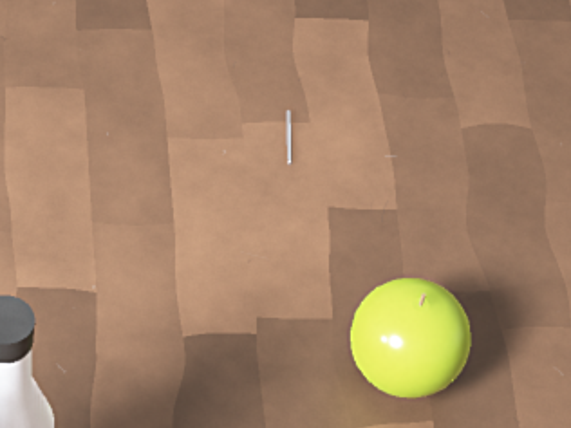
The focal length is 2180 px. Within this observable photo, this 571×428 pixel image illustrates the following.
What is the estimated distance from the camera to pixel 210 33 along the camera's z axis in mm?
1547

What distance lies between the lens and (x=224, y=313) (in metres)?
1.393

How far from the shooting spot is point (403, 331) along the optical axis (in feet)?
4.340

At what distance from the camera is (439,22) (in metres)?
1.586

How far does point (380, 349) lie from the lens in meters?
1.327

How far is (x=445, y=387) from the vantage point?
135.3 cm

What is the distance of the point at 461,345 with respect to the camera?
133.7cm

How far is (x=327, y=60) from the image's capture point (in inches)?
60.87
